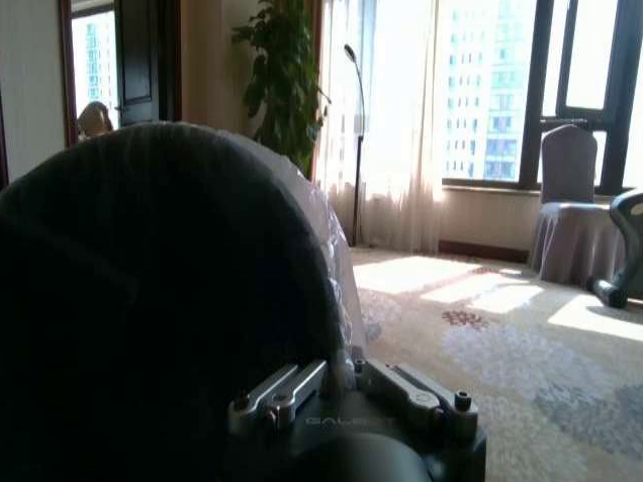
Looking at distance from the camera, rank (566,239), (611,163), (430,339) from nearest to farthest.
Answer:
1. (430,339)
2. (566,239)
3. (611,163)

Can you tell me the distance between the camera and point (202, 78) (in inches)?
115.07

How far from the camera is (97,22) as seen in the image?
3.379 m

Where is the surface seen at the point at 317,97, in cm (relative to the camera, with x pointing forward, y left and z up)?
(296.5, 3.5, 96.5)

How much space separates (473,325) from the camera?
154.8 centimetres

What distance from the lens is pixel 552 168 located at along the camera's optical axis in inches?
106.15

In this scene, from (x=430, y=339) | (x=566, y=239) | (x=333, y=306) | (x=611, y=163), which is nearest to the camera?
(x=333, y=306)

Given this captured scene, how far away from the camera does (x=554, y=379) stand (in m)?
1.136

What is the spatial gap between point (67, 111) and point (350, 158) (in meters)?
2.327

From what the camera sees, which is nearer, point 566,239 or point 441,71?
point 566,239

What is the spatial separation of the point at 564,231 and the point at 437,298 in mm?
1200

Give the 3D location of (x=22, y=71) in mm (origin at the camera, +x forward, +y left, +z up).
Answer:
(1764, 1596, 680)

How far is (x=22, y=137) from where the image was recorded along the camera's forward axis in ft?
5.778

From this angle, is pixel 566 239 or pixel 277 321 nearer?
pixel 277 321

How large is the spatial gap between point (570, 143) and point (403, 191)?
1.375 metres

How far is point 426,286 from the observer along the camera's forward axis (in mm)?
2105

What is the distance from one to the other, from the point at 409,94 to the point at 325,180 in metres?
1.045

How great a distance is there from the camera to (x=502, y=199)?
2.964 meters

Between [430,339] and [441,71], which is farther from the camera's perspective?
[441,71]

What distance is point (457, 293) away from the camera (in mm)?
1984

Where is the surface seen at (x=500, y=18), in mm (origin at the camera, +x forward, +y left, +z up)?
(2989, -1633, 1519)

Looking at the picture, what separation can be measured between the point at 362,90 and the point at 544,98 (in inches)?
63.65

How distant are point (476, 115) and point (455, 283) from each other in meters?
1.560
